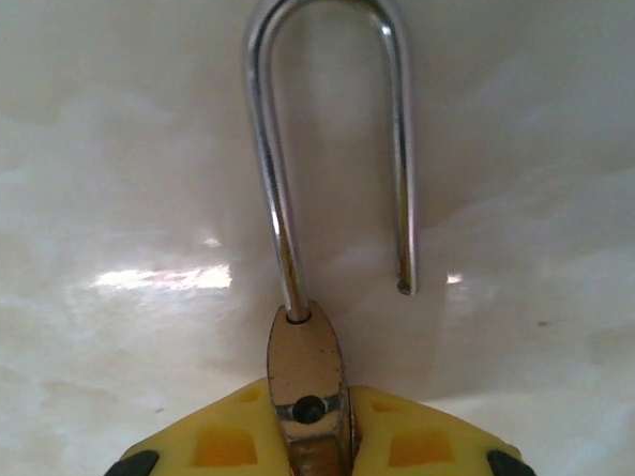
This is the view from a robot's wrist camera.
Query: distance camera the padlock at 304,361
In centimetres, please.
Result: 7.7 centimetres.
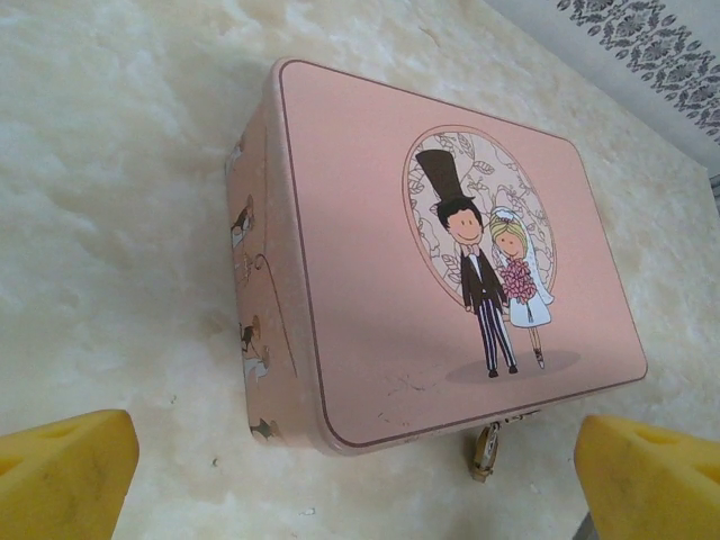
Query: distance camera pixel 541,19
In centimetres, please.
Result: 53.5 centimetres.
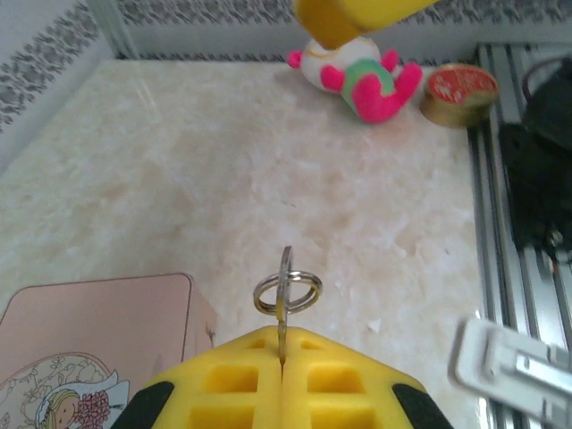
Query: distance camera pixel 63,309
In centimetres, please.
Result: 30.9 centimetres.
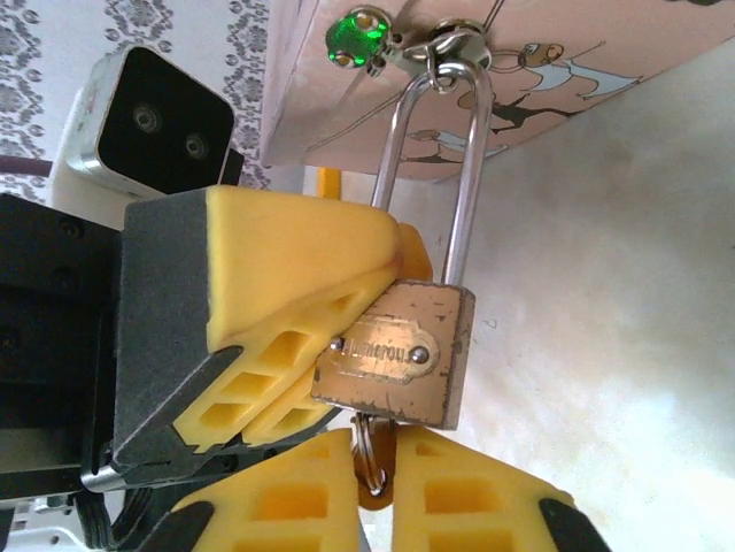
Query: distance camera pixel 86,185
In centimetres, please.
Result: 14.0 centimetres.
